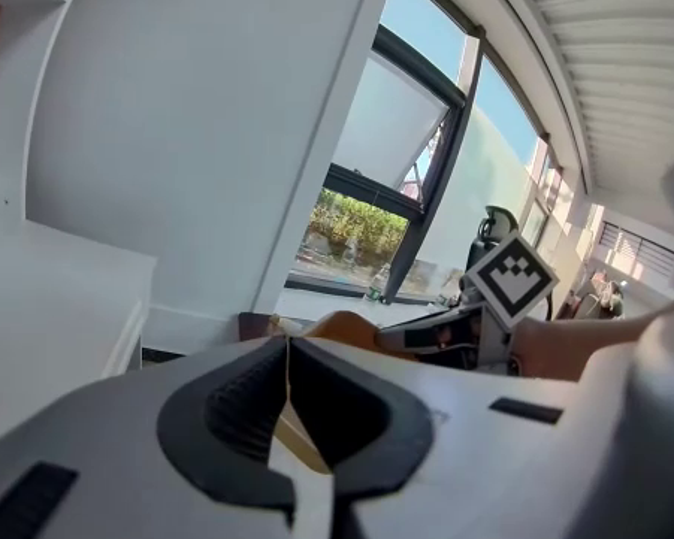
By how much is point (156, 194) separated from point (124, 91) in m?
0.37

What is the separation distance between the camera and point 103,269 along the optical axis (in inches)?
11.29

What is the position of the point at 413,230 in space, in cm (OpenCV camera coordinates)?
(51.6, -24.8, 151.8)

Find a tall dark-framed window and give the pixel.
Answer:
(399, 181)

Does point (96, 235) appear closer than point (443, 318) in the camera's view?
No

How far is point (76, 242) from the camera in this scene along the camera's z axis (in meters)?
0.28

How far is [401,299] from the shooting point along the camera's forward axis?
1751 millimetres

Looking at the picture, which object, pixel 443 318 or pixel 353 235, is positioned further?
pixel 353 235

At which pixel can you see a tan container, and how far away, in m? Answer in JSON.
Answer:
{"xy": [342, 326], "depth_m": 0.290}

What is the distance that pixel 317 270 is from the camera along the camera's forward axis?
1.49 meters

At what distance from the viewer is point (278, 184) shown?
0.74 metres

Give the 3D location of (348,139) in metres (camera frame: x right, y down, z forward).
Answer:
(0.093, -0.716, 1.141)

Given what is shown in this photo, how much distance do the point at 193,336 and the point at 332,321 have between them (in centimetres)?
89.3

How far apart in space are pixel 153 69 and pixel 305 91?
0.53 metres

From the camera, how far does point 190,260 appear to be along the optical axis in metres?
0.73

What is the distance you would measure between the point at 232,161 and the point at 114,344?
2.070 feet

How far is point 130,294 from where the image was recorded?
0.29 metres

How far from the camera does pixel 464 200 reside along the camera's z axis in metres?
1.68

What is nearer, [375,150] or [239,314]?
[239,314]
